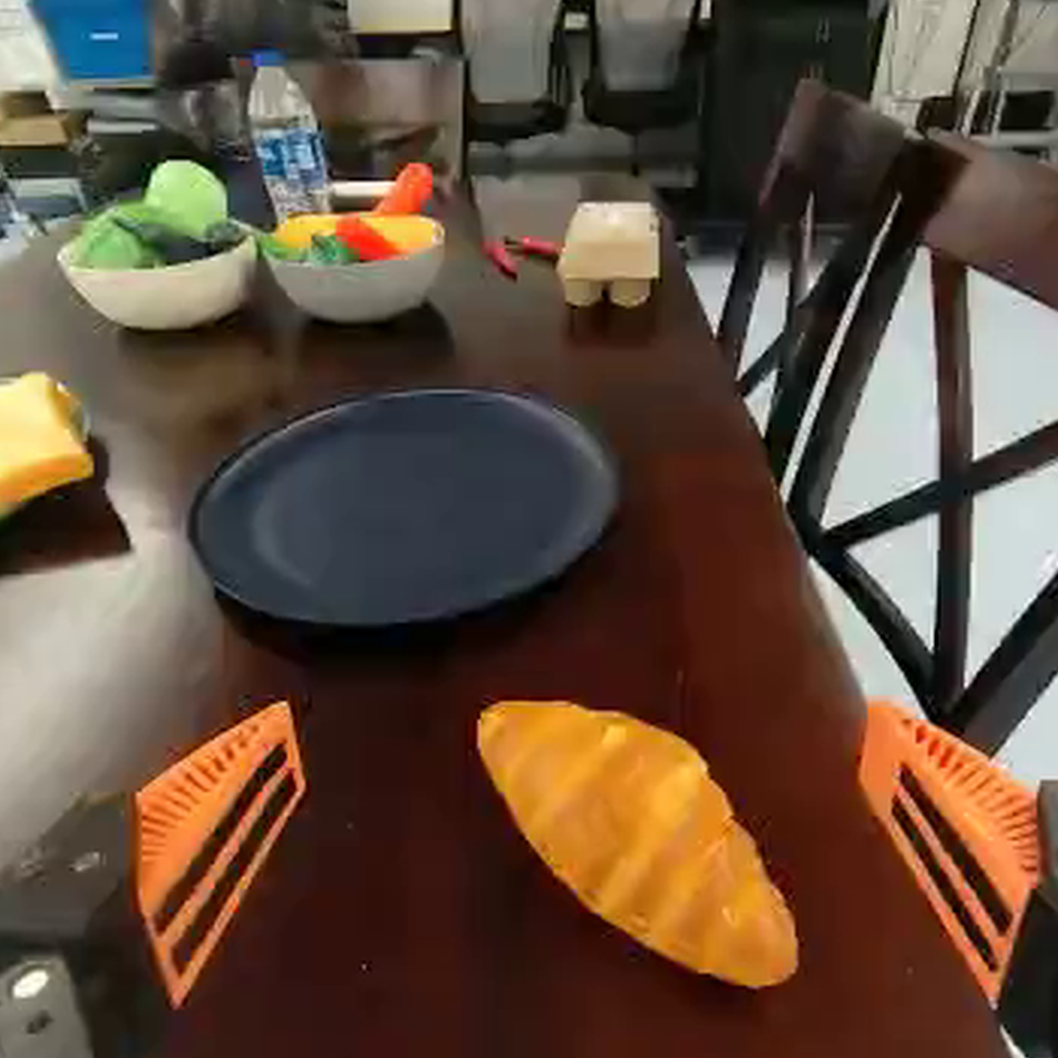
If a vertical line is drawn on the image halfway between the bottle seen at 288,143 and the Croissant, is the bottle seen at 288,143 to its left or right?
left
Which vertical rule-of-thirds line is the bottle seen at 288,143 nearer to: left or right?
left
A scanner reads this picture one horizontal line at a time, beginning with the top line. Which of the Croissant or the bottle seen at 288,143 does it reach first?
the bottle
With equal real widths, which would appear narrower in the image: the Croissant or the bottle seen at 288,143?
the bottle
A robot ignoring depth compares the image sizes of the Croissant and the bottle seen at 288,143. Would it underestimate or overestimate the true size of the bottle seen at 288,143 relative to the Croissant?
underestimate
